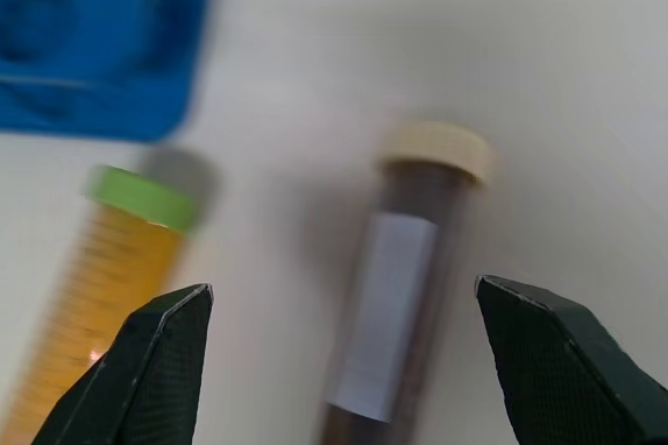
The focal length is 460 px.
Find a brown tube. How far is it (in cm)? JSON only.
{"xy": [436, 161], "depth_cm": 13.1}
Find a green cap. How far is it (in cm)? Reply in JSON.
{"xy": [118, 188], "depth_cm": 14.6}
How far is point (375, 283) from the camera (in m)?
0.132
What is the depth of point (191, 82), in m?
0.163
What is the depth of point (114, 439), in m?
0.057
